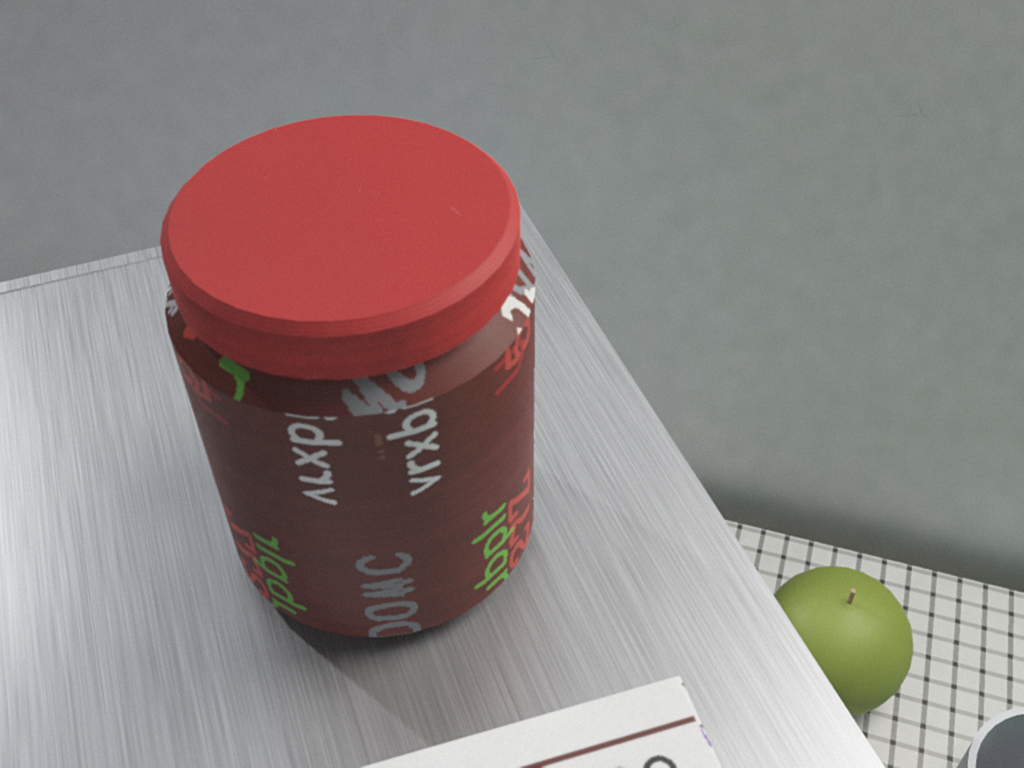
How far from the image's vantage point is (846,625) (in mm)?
546

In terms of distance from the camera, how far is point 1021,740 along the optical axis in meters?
0.490

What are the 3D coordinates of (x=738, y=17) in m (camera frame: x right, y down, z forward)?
(0.097, -0.157, 0.478)

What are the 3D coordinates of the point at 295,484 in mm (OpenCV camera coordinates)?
(-44, 21, 228)

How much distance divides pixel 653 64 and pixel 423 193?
1.015 ft

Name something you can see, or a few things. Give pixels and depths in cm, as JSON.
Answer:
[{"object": "jar", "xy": [360, 366], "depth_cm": 20.7}]

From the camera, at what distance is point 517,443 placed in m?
0.249

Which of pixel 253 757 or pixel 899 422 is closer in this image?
pixel 253 757

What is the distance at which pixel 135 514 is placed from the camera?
30.1cm

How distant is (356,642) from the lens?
0.272 m

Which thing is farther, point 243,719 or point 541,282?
point 541,282

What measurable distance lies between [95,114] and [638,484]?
468mm

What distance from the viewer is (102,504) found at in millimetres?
303

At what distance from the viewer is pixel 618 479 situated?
0.308m

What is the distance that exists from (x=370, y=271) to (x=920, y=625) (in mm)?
512

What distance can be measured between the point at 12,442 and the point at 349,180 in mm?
153

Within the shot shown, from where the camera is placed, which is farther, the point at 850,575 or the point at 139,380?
the point at 850,575

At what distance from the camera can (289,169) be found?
0.234 metres
